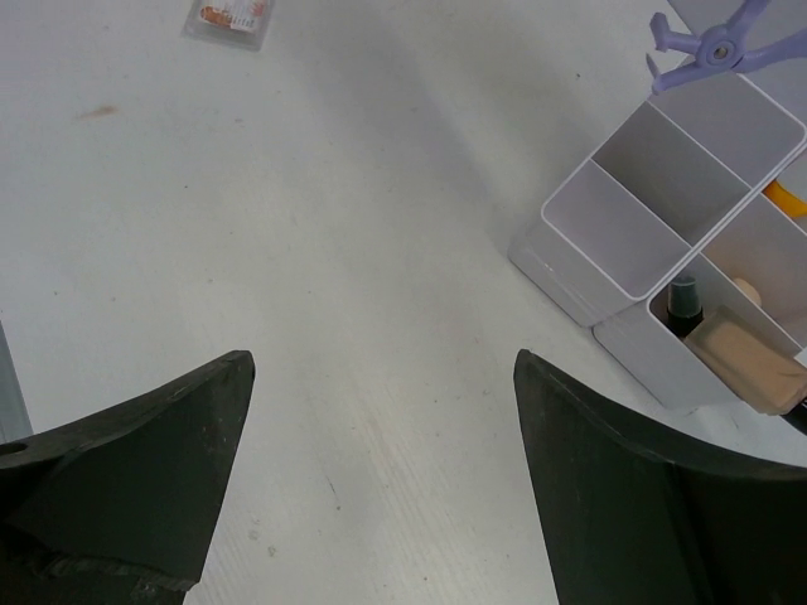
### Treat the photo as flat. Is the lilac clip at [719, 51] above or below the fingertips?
The lilac clip at [719, 51] appears above the fingertips in the photo.

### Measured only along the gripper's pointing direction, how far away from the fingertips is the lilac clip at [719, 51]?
Around 0.140m forward.

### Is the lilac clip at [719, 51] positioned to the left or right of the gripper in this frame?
For the lilac clip at [719, 51], it's right.

